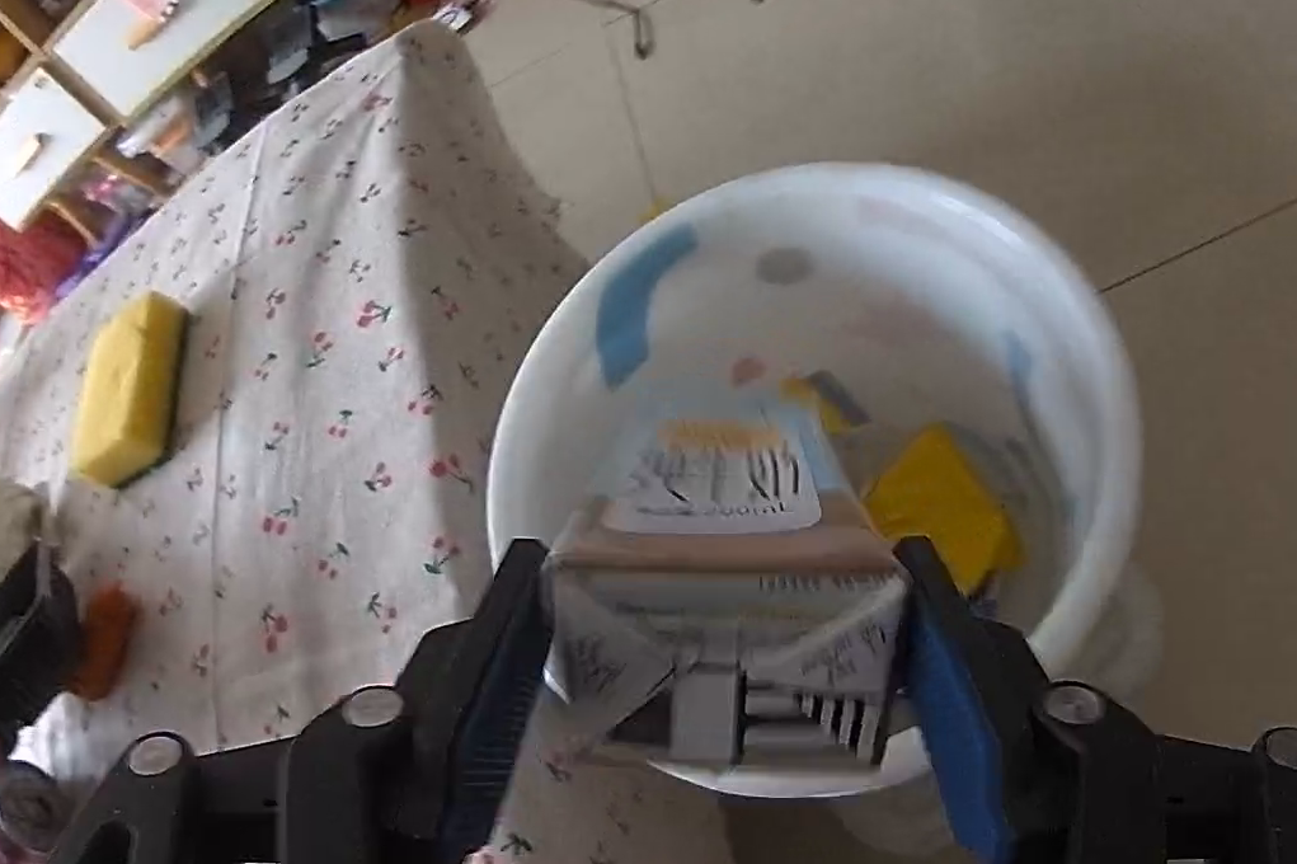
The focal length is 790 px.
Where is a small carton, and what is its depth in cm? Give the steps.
Position in the image: (728, 596)
Opposite edges: (548, 580), (905, 580)
Size in the image = 905 - 548 = 357 px
True size ~ 4.6 cm
Distance = focal length * true size / size in the image = 790 * 4.6 / 357 = 10.2 cm
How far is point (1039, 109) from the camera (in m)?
0.606
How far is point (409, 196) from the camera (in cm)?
32.1
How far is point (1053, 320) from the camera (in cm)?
22.2
